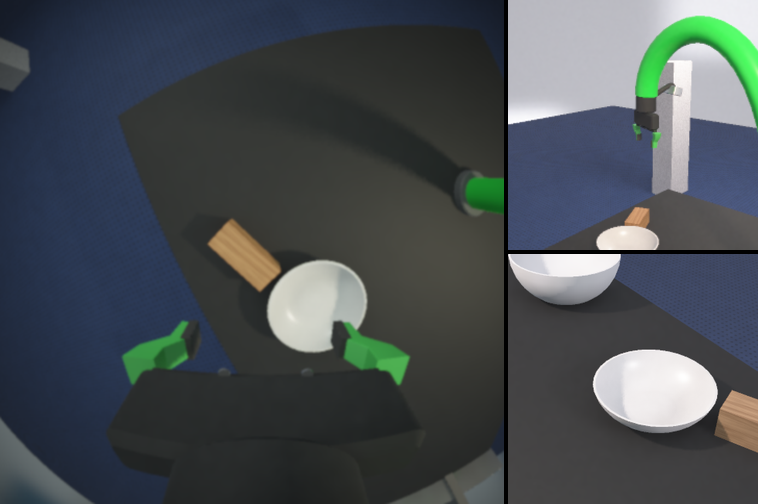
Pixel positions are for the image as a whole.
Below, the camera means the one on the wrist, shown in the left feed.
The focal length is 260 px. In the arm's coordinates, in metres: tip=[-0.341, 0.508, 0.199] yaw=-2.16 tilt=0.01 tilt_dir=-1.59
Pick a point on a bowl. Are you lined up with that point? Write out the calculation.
Bowl: at (315, 304)
Where the gripper would land: (264, 243)
Error right in the picture ≈ 0.087 m
Error up in the picture ≈ -0.105 m
Picture right, in the arm's axes = (cos(yaw), sin(yaw)) = (cos(-2.16), sin(-2.16)) = (-0.556, -0.831)
Picture up, in the arm's axes = (-sin(yaw), cos(yaw)) = (0.831, -0.556)
Move = error right × picture right + error up × picture up = 0.087 × (-0.556, -0.831) + (-0.105) × (0.831, -0.556) = (-0.136, -0.014) m
Goal = tip + move = (-0.341, 0.508) + (-0.136, -0.014) = (-0.477, 0.494) m
Length of the move = √((-0.136)² + (-0.014)²) = 0.137 m
Lined up (within 0.02 m)? 0.137 ≥ 0.02, so no
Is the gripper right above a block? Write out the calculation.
Block: at (245, 255)
Where the gripper would land: (264, 243)
Error right in the picture ≈ -0.027 m
Error up in the picture ≈ -0.008 m
Picture right, in the arm's axes = (cos(yaw), sin(yaw)) = (cos(-2.16), sin(-2.16)) = (-0.556, -0.831)
Picture up, in the arm's axes = (-sin(yaw), cos(yaw)) = (0.831, -0.556)
Move = error right × picture right + error up × picture up = -0.027 × (-0.556, -0.831) + (-0.008) × (0.831, -0.556) = (0.008, 0.027) m
Goal = tip + move = (-0.341, 0.508) + (0.008, 0.027) = (-0.333, 0.535) m
Length of the move = √(0.008² + 0.027²) = 0.028 m
Lined up (within 0.02 m)? 0.028 ≥ 0.02, so no
